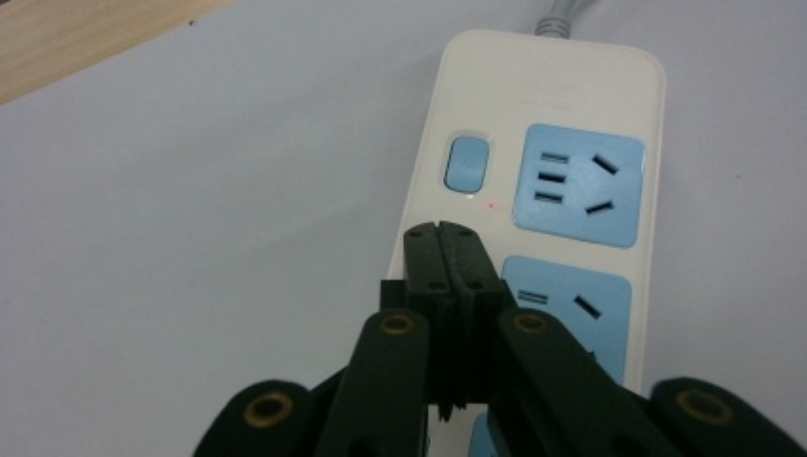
quick one: x, y, z of the blue socket from the camera in cm? axes x right, y down, z forward. -> [5.1, -1.3, 11.9]
What is the position of the blue switch button in cm, measured from the camera along the axes x right, y down, z forward? -> [1.9, -1.9, 12.5]
